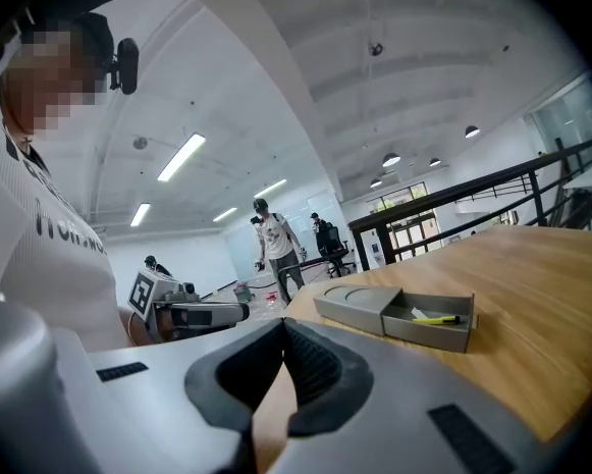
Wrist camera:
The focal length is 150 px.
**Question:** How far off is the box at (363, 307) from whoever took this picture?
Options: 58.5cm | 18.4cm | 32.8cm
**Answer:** 32.8cm

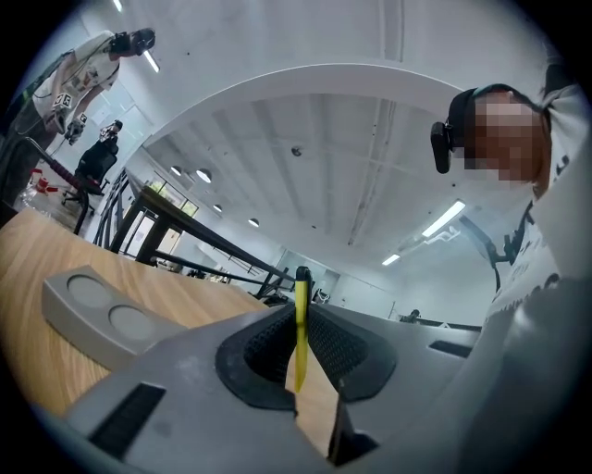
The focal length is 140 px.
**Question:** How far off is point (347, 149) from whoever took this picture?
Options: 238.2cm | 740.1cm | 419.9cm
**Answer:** 238.2cm

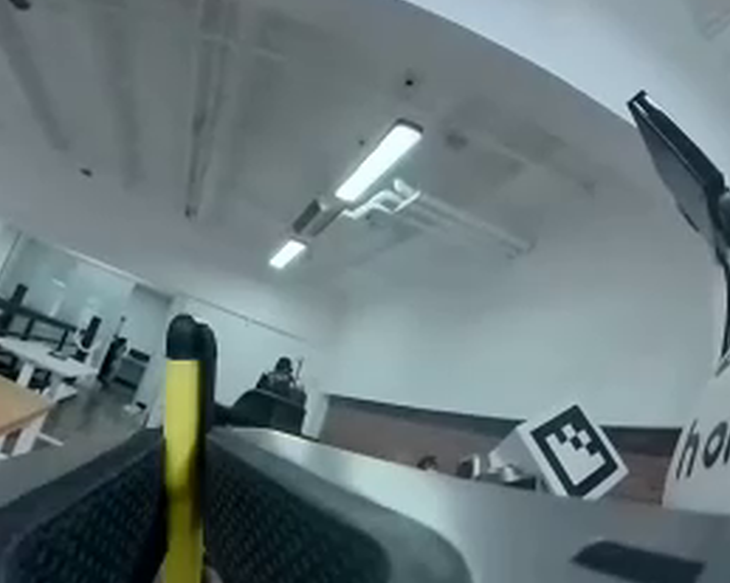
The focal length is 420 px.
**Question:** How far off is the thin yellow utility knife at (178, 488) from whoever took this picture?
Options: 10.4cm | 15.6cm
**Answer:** 10.4cm

